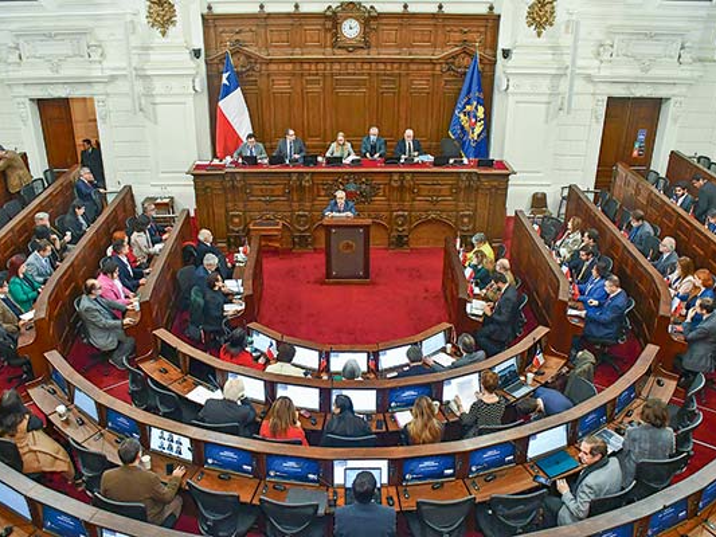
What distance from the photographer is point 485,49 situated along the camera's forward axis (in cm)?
1284

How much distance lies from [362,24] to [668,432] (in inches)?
372

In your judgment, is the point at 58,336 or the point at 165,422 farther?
the point at 58,336

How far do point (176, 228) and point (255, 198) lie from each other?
186cm

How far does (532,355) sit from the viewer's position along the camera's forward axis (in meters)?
7.38

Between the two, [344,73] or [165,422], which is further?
[344,73]

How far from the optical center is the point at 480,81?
41.3ft

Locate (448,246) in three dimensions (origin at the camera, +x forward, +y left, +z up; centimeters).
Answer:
(982, -128, 32)

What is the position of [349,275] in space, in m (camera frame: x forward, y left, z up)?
(10.59, 0.12, -0.11)

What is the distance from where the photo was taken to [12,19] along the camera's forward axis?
12.3 metres

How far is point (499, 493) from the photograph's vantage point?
212 inches

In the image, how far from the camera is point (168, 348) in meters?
7.46

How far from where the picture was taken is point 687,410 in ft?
20.5

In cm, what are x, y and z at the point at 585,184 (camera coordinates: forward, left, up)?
(1377, -453, 168)

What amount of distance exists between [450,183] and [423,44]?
3.09m

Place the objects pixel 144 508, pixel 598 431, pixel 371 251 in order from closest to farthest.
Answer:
pixel 144 508 < pixel 598 431 < pixel 371 251

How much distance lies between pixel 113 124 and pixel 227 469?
939 cm

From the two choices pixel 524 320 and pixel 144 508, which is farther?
pixel 524 320

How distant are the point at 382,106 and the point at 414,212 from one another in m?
2.76

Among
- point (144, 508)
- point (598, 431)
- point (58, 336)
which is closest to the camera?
point (144, 508)

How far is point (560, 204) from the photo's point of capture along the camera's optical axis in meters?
13.3

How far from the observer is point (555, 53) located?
1256cm

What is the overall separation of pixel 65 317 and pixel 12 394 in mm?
2971
